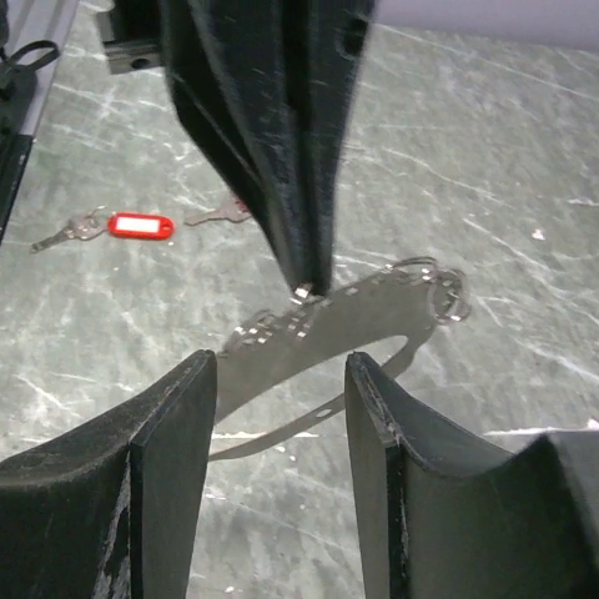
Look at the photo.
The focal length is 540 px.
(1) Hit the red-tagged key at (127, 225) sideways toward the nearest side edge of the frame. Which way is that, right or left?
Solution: left
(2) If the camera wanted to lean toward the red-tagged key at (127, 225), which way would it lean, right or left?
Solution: left
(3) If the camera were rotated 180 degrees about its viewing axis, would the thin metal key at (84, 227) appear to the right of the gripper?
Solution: yes
